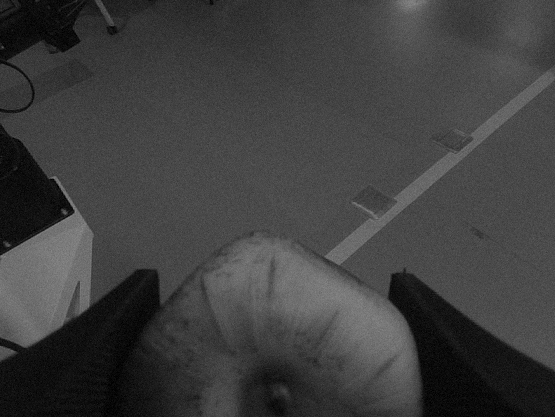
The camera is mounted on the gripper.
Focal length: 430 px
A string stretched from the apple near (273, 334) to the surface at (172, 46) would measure 2.53 m.
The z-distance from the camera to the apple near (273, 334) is 0.09 m.
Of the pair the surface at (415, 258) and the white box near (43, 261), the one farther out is the surface at (415, 258).
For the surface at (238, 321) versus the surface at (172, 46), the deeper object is the surface at (172, 46).
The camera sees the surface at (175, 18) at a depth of 2.64 m.
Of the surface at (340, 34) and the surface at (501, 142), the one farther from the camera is the surface at (340, 34).
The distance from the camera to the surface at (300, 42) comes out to 2.30 m.
